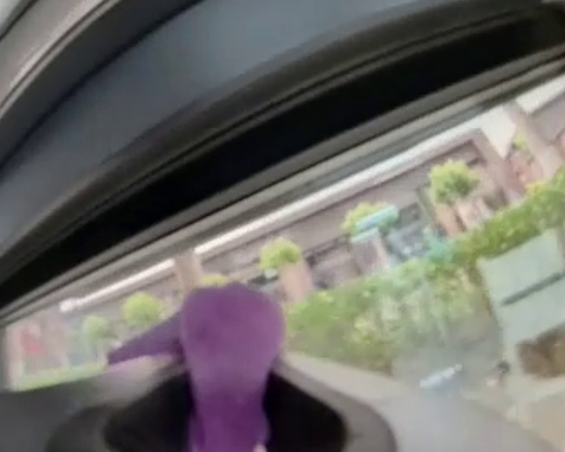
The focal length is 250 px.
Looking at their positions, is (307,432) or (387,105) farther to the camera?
(387,105)

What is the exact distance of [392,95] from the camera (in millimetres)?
104

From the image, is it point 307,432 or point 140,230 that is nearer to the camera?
point 307,432

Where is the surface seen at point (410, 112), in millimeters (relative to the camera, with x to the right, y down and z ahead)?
(63, -54, 116)

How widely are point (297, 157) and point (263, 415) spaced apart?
0.364 ft

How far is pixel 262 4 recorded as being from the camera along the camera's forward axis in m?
0.072

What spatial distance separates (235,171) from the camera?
111 millimetres

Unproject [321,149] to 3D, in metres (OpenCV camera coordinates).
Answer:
(0.018, -0.035, 0.117)

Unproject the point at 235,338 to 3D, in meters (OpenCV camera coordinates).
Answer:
(-0.016, 0.041, 0.086)

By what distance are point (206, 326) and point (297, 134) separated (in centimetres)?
8.5

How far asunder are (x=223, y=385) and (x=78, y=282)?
0.131m

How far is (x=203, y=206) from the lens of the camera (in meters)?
0.122

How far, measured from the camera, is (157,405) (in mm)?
65

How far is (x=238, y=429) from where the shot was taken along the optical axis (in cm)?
8.3

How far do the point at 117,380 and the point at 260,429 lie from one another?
5.9cm

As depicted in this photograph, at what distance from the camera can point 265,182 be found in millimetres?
124

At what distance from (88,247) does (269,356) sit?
0.375ft

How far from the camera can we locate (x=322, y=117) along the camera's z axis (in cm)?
10.3

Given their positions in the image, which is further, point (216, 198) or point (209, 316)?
point (216, 198)

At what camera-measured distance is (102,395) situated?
0.052 m

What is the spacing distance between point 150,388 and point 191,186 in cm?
8.4
